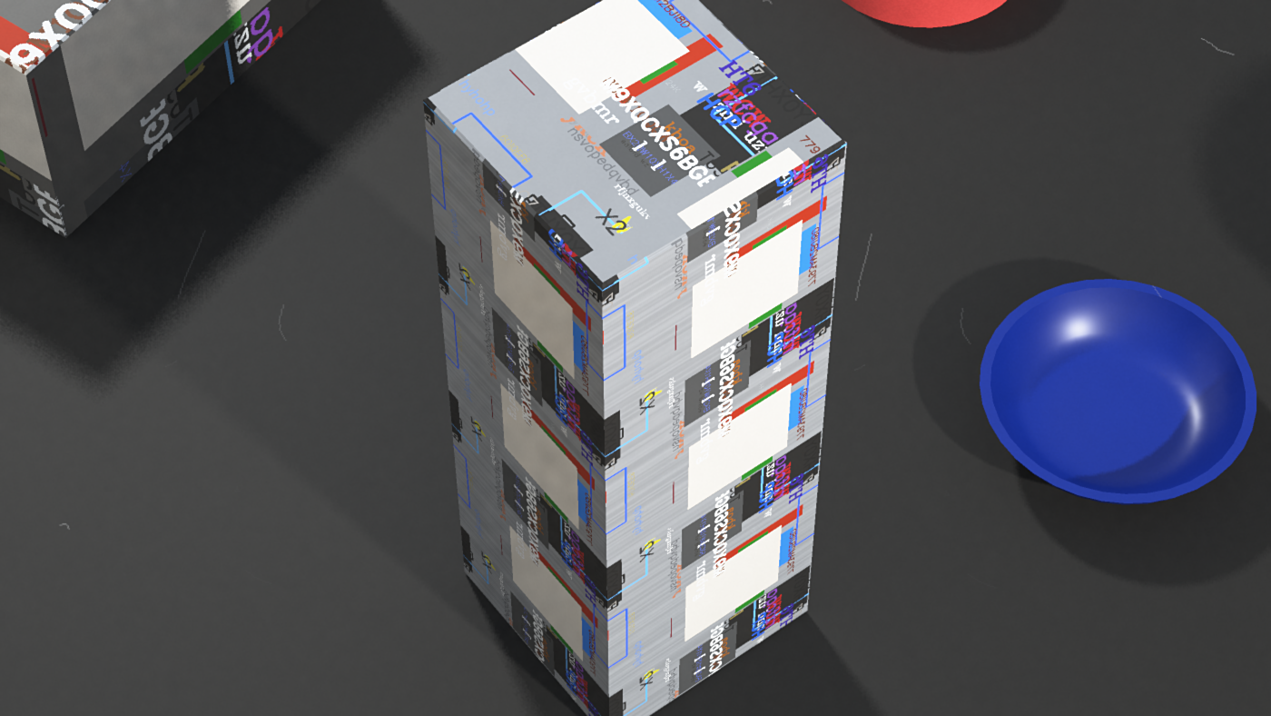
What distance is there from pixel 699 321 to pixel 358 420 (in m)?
0.207

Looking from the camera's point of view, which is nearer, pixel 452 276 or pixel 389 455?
pixel 452 276

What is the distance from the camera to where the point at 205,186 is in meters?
0.906

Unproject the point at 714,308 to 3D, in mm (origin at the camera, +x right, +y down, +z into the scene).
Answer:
(17, -11, 673)

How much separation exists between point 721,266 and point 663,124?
1.32 inches

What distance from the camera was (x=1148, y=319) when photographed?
0.862m

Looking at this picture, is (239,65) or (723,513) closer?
(723,513)

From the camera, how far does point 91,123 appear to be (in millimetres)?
875

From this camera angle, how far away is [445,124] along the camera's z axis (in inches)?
26.15

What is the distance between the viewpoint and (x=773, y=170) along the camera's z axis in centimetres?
65.5

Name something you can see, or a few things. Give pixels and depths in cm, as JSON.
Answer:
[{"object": "box", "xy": [635, 342], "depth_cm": 66.1}]

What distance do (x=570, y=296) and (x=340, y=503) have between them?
0.204 m

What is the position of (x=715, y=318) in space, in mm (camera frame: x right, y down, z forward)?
(18, -9, 677)

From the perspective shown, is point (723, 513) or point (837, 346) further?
point (837, 346)

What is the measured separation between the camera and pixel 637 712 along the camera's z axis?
793mm

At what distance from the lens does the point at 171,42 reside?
889 millimetres

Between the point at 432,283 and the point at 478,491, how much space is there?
12.2 cm

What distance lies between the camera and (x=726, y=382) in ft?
2.298
